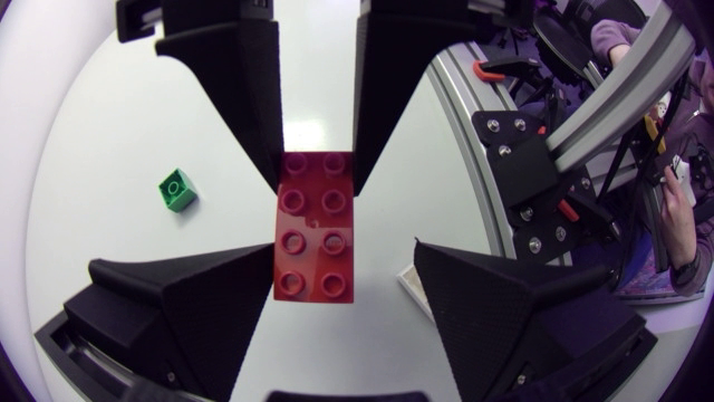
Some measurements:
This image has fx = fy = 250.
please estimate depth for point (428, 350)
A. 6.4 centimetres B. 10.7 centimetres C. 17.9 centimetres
C
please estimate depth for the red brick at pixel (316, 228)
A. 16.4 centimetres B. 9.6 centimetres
B
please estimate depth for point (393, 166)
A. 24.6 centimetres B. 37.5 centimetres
A
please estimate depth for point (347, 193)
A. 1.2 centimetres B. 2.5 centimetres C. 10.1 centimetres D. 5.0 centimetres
C
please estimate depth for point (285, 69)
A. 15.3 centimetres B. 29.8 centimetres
B
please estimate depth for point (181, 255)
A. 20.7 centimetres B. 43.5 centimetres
A
